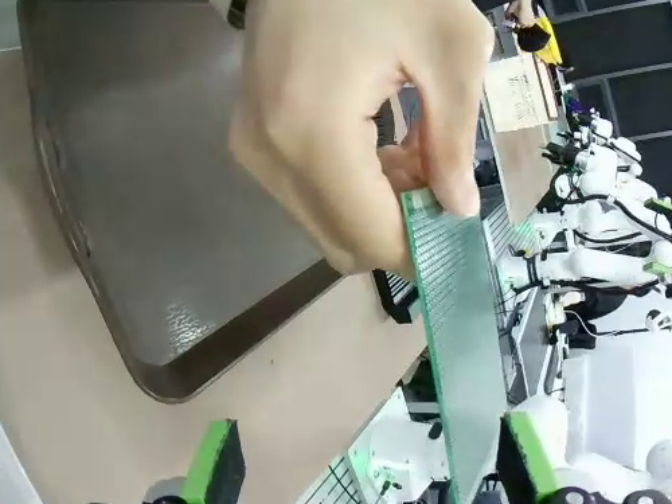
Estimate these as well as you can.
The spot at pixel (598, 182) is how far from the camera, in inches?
Approx. 68.7 inches

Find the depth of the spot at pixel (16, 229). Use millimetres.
Approx. 351 millimetres

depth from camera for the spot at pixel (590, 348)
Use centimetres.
Approx. 278.0 centimetres

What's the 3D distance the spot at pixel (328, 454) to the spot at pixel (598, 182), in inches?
Approx. 64.5 inches

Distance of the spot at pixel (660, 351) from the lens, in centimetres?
Approx. 254.3 centimetres

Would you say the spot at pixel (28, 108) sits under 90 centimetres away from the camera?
Yes

